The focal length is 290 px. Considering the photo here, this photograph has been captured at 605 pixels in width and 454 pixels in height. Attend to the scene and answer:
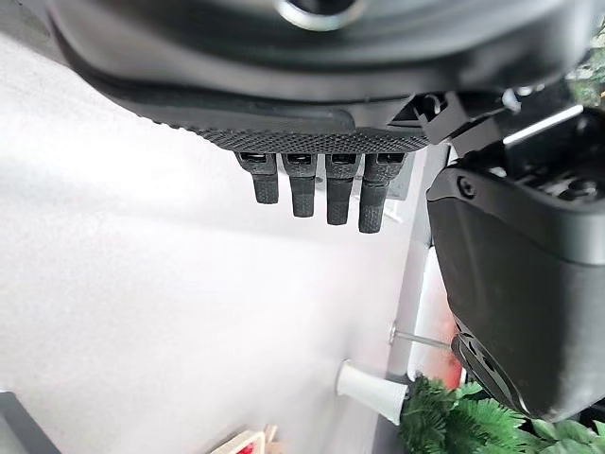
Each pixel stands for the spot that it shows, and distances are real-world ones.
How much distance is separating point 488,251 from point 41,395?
0.832 m

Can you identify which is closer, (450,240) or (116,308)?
(450,240)

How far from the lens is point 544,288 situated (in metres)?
0.062

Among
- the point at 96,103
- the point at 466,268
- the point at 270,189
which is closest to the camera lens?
the point at 466,268

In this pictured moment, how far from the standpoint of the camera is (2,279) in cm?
49.8

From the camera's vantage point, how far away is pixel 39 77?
0.497 metres

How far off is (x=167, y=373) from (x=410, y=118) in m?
0.953

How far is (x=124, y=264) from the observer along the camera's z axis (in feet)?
2.204

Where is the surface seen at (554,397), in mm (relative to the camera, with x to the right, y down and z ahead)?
(59, 40, 71)

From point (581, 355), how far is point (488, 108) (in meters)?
0.057

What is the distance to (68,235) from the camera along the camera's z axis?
0.575 metres

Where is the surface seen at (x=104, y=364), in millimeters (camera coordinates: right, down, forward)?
(-492, 297, 665)

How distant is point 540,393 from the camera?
2.91 inches

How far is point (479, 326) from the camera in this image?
8.6 cm

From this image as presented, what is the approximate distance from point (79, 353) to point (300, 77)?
81.3 cm

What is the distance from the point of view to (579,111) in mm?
56

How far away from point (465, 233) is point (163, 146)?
0.791 m

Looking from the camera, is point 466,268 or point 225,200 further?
point 225,200

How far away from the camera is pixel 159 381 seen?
79.1 centimetres

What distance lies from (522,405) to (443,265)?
0.044 meters

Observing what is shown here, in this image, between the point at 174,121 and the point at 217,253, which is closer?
the point at 174,121

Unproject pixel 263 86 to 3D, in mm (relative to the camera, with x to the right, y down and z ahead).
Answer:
(-10, -27, 52)

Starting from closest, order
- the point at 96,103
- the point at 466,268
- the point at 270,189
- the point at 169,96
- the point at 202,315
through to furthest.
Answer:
1. the point at 169,96
2. the point at 466,268
3. the point at 270,189
4. the point at 96,103
5. the point at 202,315
